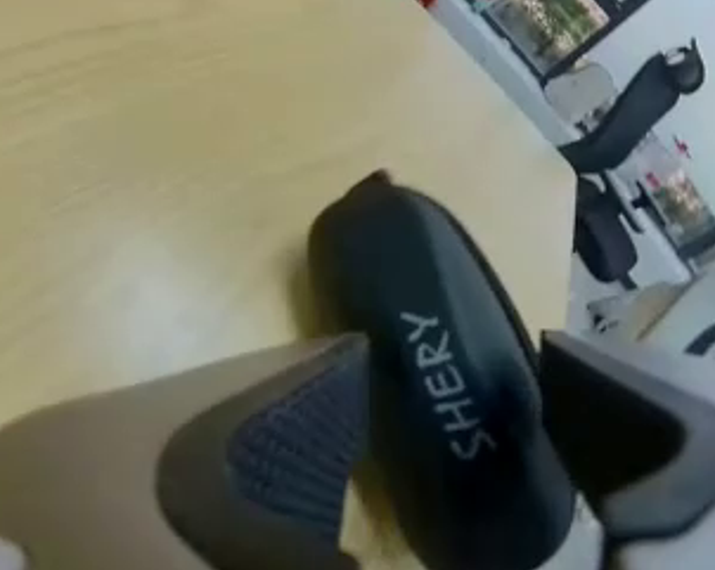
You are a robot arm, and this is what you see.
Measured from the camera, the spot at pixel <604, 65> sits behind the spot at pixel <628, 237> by 20.7 cm.
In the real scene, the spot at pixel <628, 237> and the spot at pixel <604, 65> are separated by 110.1 cm, point to point.
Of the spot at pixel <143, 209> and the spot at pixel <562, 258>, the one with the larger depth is the spot at pixel <562, 258>.
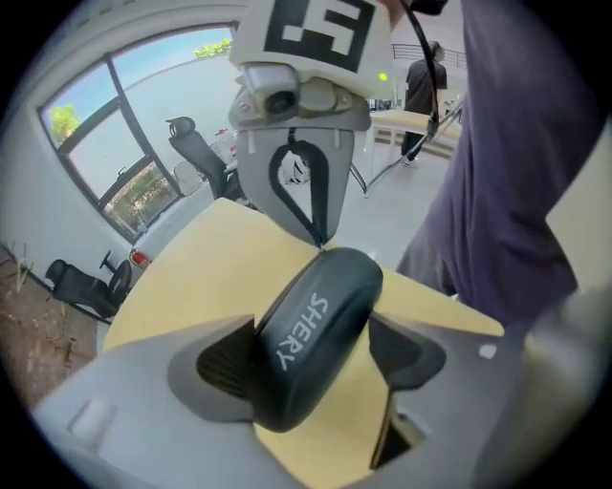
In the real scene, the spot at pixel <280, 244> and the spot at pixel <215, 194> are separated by 113.3 cm, point to point.
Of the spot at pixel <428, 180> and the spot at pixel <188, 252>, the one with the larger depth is the spot at pixel <428, 180>.
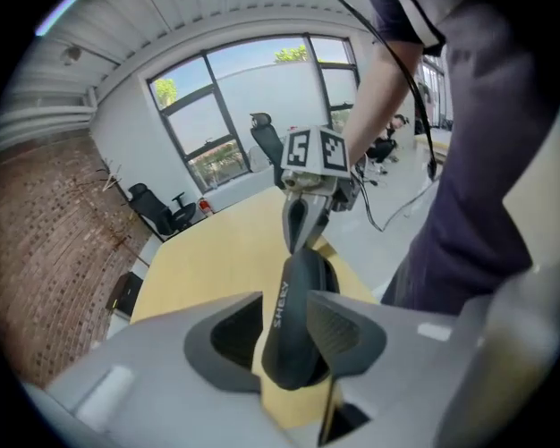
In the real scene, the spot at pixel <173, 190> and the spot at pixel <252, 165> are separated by 125.3 cm, point to point.
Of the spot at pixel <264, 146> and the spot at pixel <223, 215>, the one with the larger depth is the spot at pixel <264, 146>.
